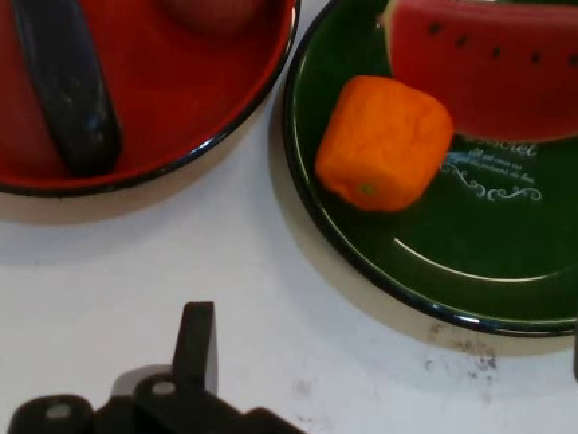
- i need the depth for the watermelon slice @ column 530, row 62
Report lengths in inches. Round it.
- 16 inches
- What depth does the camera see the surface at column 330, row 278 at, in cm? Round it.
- 42 centimetres
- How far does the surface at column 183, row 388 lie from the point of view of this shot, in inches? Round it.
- 5 inches
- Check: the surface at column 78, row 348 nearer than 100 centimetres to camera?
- yep
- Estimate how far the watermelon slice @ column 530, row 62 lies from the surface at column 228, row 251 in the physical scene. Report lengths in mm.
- 176 millimetres
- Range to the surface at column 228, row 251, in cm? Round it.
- 42 centimetres
